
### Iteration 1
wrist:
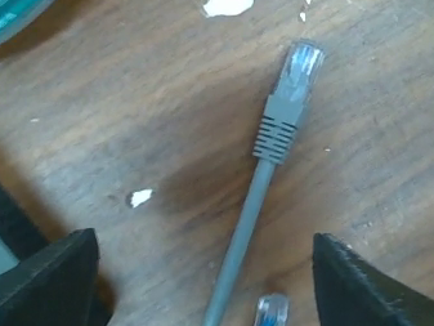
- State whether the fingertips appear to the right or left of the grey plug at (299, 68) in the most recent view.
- left
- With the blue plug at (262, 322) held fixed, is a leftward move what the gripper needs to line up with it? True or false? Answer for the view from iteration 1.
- false

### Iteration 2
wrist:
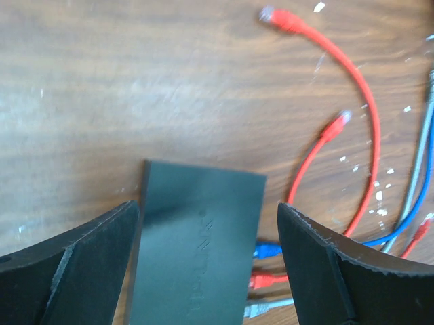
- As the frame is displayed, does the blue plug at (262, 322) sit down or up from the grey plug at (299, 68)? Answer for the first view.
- down
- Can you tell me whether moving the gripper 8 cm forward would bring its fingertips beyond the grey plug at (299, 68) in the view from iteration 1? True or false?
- true
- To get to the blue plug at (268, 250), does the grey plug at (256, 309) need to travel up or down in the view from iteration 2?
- up
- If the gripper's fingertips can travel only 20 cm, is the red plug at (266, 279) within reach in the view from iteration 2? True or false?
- true
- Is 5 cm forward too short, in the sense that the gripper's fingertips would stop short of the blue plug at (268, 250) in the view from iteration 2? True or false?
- false
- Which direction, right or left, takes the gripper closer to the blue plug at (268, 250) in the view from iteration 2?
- right
